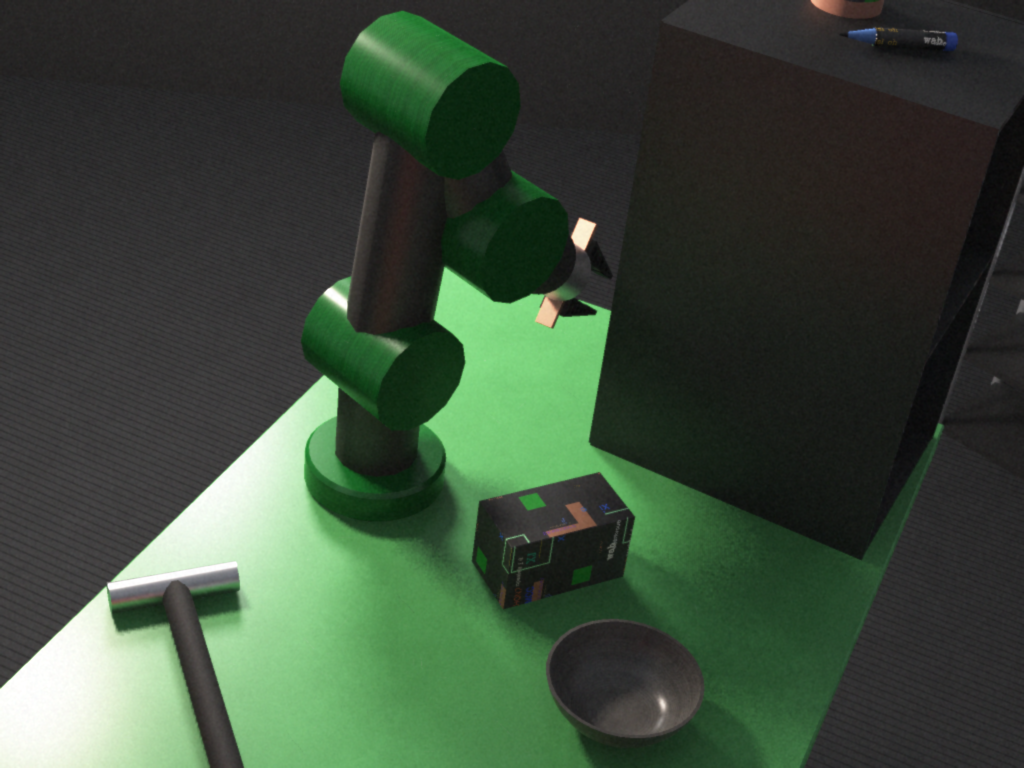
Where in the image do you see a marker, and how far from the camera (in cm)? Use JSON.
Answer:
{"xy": [905, 38], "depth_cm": 135.1}

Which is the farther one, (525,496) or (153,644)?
(525,496)

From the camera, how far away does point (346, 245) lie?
355.5 centimetres

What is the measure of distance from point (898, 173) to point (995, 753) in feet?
4.959

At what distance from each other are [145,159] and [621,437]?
2455mm

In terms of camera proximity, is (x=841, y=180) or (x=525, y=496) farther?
(x=525, y=496)

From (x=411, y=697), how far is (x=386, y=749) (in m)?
0.060

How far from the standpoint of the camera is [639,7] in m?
3.935

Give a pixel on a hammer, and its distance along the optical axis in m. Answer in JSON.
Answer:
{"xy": [190, 643], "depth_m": 1.309}

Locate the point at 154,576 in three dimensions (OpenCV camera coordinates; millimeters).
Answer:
(-307, 165, 1366)

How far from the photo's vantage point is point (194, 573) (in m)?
1.374

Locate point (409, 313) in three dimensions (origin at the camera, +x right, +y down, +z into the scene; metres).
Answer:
(-0.090, -0.062, 1.393)

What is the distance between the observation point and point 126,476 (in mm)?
2849

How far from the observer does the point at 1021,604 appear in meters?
2.827

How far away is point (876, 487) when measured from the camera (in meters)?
1.472

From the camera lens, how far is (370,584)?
1.424m

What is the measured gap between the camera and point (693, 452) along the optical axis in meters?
1.559

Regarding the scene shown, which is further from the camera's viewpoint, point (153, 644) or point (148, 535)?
point (148, 535)

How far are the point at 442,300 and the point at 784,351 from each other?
489 millimetres
